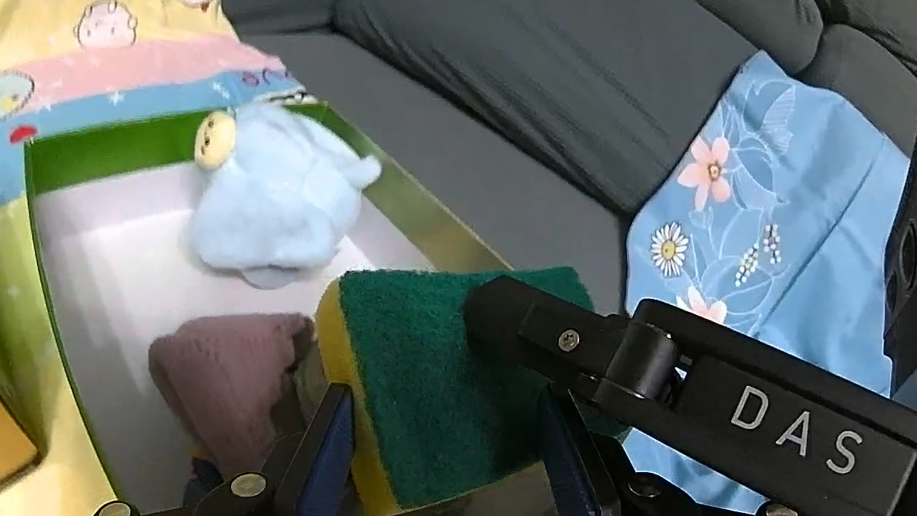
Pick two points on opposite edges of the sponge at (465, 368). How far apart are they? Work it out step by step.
Real size ≈ 5.7 cm
Edges: (442, 271), (492, 483)
Size in pixels = sqrt((492 - 442)^2 + (483 - 271)^2) = 218 px
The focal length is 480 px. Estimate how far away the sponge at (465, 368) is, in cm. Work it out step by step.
Distance = focal length * real size / size in pixels = 480 * 5.7 / 218 = 12.6 cm
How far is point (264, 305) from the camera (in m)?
0.245
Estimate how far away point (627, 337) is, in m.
0.067
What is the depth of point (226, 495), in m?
0.070
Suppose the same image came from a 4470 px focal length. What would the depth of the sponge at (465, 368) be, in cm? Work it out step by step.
Distance = focal length * real size / size in pixels = 4470 * 5.7 / 218 = 116.9 cm
